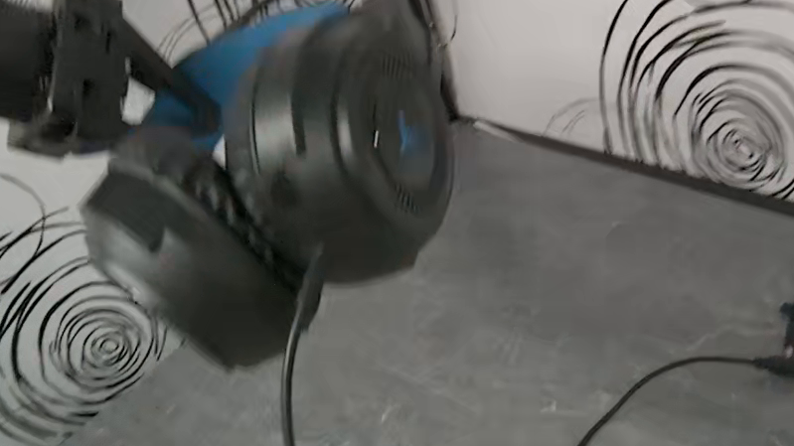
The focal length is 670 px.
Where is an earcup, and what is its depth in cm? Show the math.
Pixel: (178, 242)
Edges: (107, 172), (290, 320)
Span in the image = √((290 − 107)² + (320 − 172)²) = 235 px
True span ≈ 8.3 cm
Distance from the camera = focal length × true span / span in the image = 670 × 8.3 / 235 = 23.7 cm
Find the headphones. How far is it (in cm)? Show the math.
Pixel: (330, 193)
Edges: (131, 290), (439, 91)
Span in the image = √((439 − 131)² + (290 − 91)²) = 367 px
True span ≈ 14.0 cm
Distance from the camera = focal length × true span / span in the image = 670 × 14.0 / 367 = 25.6 cm
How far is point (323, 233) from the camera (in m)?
0.242
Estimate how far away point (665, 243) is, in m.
0.616
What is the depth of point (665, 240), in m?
0.619
